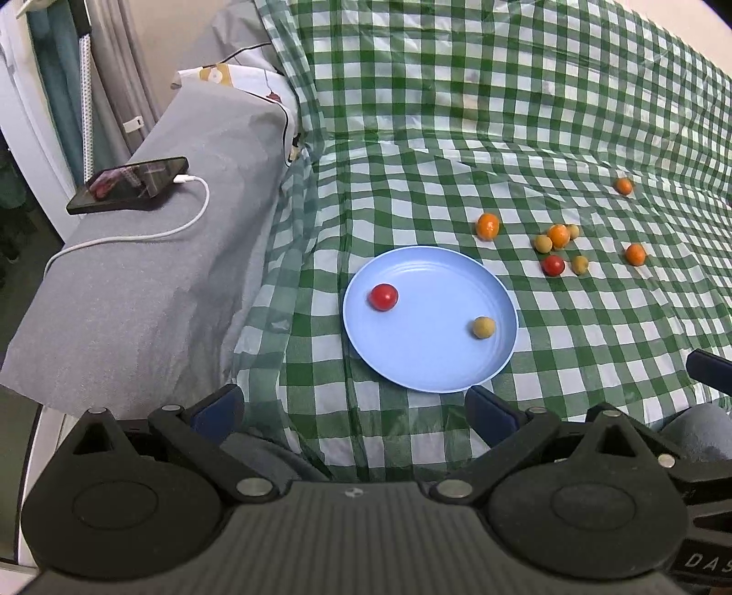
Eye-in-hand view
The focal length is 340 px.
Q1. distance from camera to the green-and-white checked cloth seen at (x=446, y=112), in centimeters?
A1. 60.6

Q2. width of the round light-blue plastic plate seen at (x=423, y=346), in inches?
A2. 7.7

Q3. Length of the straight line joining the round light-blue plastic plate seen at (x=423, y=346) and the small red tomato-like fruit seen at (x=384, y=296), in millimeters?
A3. 69

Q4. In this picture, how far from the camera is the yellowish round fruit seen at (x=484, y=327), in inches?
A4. 13.9

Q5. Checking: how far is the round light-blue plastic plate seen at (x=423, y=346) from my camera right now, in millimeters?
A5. 360

